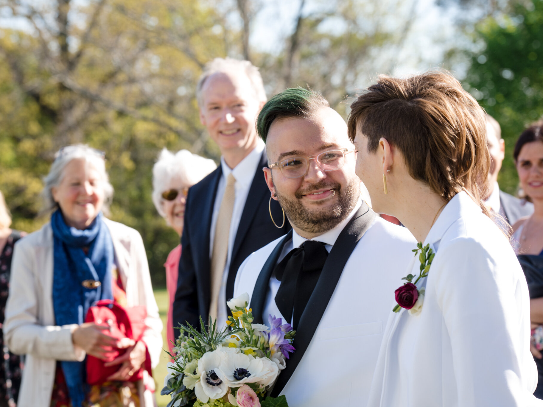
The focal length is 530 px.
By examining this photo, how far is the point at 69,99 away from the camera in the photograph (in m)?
24.1

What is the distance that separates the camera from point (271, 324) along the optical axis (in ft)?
7.30

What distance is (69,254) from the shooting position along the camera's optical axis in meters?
4.37

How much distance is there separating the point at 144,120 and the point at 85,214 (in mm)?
16586

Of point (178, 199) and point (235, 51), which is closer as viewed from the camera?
point (178, 199)

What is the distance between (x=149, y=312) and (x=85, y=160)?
54.6 inches

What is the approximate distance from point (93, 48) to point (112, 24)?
7.28 ft

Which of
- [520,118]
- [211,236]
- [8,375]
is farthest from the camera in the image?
[520,118]

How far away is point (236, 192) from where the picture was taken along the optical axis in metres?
3.75

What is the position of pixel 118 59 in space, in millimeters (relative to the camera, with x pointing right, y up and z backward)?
(-5584, 5238, -19429)

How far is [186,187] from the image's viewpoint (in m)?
4.71

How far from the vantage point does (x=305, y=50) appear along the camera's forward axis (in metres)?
19.5

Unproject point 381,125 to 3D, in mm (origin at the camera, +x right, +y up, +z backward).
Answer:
(383, 270, -1838)

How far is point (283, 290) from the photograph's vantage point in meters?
2.43

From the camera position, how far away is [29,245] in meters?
4.31

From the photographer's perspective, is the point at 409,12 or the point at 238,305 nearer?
the point at 238,305

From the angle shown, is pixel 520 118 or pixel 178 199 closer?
pixel 178 199

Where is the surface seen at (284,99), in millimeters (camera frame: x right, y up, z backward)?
(62, 495, -2515)

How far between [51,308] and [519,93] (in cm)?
1693

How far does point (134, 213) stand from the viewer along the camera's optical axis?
25178 millimetres

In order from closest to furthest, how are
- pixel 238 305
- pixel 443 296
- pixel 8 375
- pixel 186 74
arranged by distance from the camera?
pixel 443 296
pixel 238 305
pixel 8 375
pixel 186 74

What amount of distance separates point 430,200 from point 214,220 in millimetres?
2172

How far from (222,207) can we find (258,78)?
1.17 m
